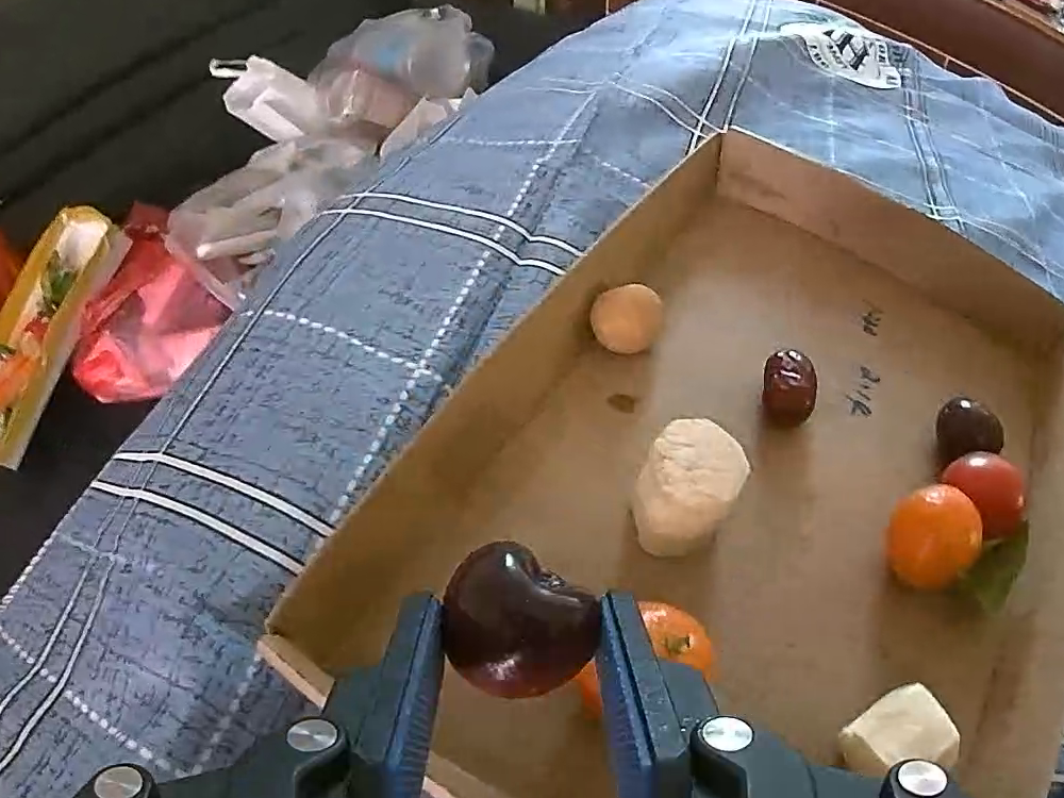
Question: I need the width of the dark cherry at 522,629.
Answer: 2.8 centimetres, roughly.

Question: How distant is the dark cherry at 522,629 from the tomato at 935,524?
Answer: Best guess: 14.0 centimetres.

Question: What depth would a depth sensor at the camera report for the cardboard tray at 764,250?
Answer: It's roughly 28.5 centimetres from the lens.

